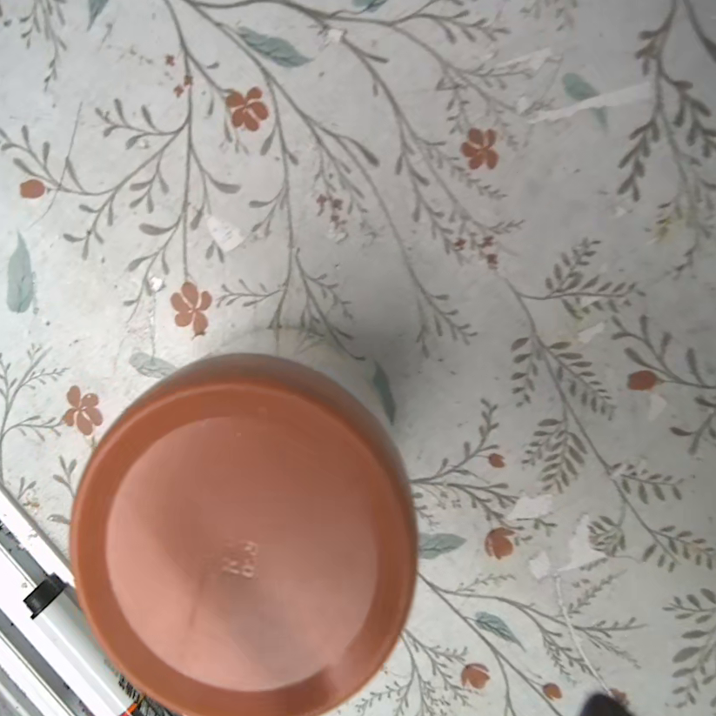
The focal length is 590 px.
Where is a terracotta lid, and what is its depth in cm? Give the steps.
Position in the image: (241, 519)
Edge pixels: (72, 541), (415, 541)
Span in the image = 415 - 72 = 343 px
True span: about 7.6 cm
Depth = focal length * true span / span in the image = 590 * 7.6 / 343 = 13.1 cm
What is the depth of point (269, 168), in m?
0.23
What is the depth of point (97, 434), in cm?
25.1
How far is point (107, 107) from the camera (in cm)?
22.9
